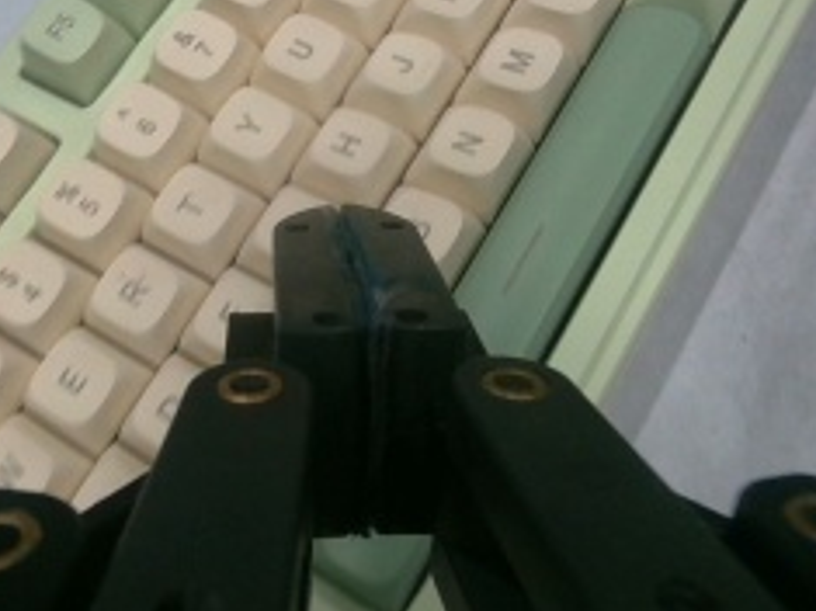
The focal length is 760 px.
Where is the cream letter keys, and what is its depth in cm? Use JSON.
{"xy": [258, 140], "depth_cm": 15.5}
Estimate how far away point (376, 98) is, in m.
0.15
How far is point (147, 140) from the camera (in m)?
0.16
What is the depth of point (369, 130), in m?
0.15
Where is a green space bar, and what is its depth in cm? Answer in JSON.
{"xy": [585, 164], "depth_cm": 14.1}
